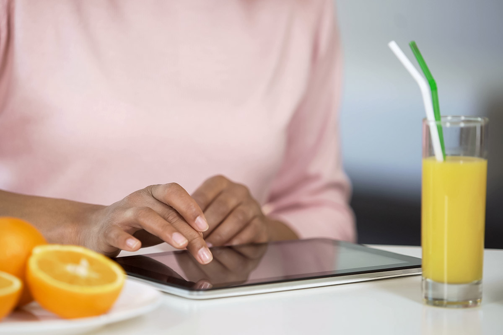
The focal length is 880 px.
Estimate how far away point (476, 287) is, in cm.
66.9
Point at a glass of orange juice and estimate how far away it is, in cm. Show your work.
Position in the image: (454, 212)
Edge pixels: (449, 306), (457, 116)
Span in the image = √((457 - 449)² + (306 - 116)²) = 190 px
True span ≈ 14.4 cm
Distance from the camera = focal length × true span / span in the image = 880 × 14.4 / 190 = 66.7 cm
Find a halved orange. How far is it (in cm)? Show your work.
Position in the image: (73, 280)
Edge pixels: (27, 269), (120, 291)
Span in the image = √((120 - 27)² + (291 - 269)²) = 96 px
True span ≈ 6.4 cm
Distance from the camera = focal length × true span / span in the image = 880 × 6.4 / 96 = 58.7 cm
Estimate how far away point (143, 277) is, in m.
0.714
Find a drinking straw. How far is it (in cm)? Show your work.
Position in the image: (424, 95)
Edge pixels: (394, 40), (443, 160)
Span in the image = √((443 - 394)² + (160 - 40)²) = 130 px
True span ≈ 9.9 cm
Distance from the camera = focal length × true span / span in the image = 880 × 9.9 / 130 = 67.0 cm
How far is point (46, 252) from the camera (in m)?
0.611
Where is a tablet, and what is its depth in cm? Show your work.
Position in the image: (268, 269)
Edge pixels: (127, 274), (419, 261)
Span in the image = √((419 - 127)² + (274 - 261)²) = 292 px
True span ≈ 25.3 cm
Distance from the camera = focal length × true span / span in the image = 880 × 25.3 / 292 = 76.2 cm
